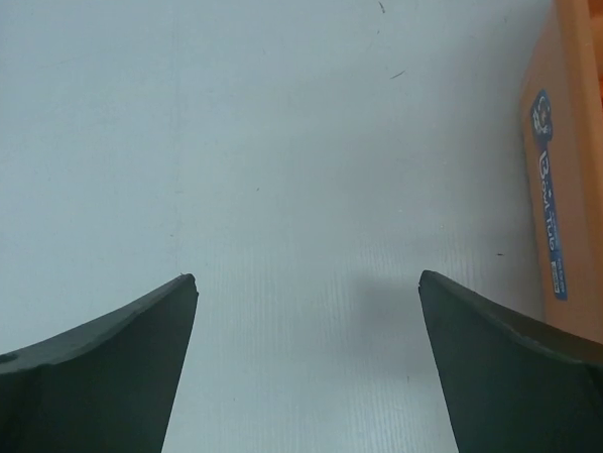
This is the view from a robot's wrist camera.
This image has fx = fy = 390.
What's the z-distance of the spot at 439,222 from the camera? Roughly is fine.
The depth is 32 cm.
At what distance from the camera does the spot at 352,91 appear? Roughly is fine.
Somewhere near 36 cm.
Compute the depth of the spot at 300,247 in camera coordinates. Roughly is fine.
It's roughly 35 cm from the lens.
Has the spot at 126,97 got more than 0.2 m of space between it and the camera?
yes
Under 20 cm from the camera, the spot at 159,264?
no
